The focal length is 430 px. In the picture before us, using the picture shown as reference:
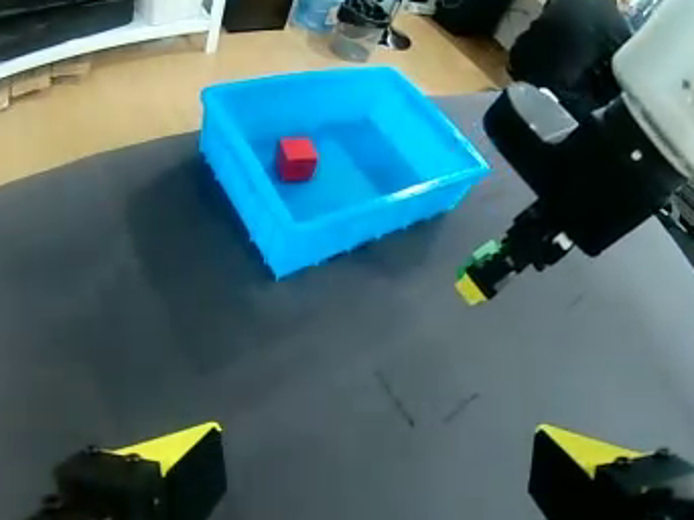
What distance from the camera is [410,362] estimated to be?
0.331 metres

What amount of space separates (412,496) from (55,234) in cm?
34.1

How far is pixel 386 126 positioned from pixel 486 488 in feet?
1.271

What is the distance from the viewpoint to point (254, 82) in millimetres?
350

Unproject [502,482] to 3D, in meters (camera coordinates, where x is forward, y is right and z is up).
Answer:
(0.292, 0.122, -0.178)

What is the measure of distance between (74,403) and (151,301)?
3.73 inches

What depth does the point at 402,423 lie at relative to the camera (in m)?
0.299

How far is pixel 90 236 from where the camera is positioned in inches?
11.78

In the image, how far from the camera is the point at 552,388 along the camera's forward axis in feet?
1.178

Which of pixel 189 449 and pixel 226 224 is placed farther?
pixel 226 224

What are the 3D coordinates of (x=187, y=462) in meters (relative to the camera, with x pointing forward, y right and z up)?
(0.089, -0.039, -0.047)

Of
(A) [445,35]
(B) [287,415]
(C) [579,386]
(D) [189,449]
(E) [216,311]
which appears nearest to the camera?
(D) [189,449]

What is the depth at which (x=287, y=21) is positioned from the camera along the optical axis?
191.9 centimetres

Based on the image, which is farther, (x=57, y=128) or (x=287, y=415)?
(x=57, y=128)

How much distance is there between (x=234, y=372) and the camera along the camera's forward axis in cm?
28.1

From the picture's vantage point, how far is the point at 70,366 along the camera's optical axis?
240 mm

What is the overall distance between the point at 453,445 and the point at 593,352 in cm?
21.9

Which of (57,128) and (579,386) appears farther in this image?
(57,128)

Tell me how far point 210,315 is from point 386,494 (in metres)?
0.179

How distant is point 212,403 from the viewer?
0.865 ft

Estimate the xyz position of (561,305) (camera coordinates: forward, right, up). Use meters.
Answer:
(0.427, 0.235, -0.049)

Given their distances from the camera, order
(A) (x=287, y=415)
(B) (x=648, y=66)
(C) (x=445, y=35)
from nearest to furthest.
(B) (x=648, y=66)
(A) (x=287, y=415)
(C) (x=445, y=35)

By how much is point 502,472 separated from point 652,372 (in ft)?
0.938
